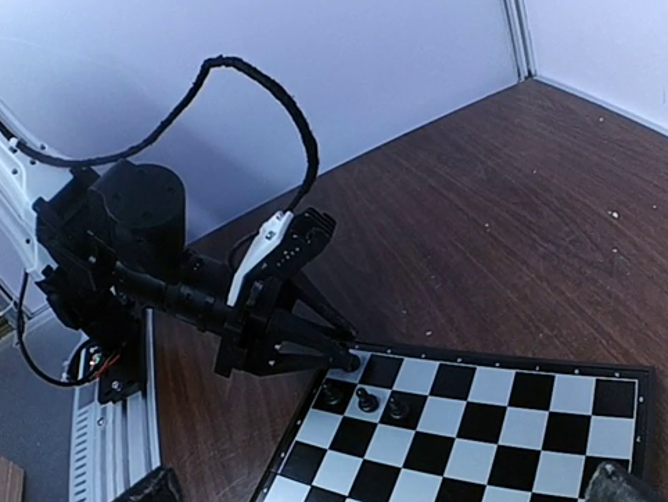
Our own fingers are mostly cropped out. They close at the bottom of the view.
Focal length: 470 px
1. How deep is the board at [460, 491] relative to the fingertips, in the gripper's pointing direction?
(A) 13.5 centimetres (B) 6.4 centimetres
A
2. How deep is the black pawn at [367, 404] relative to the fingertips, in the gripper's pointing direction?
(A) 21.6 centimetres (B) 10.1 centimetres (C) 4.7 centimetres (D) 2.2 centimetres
A
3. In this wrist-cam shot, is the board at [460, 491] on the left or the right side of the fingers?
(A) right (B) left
A
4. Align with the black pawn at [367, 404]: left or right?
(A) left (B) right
A
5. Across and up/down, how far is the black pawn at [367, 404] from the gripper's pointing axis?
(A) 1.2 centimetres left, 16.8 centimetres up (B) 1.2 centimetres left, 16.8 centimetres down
B
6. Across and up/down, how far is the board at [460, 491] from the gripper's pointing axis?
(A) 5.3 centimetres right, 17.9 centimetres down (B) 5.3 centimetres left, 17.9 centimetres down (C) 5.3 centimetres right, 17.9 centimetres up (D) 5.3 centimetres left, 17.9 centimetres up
A
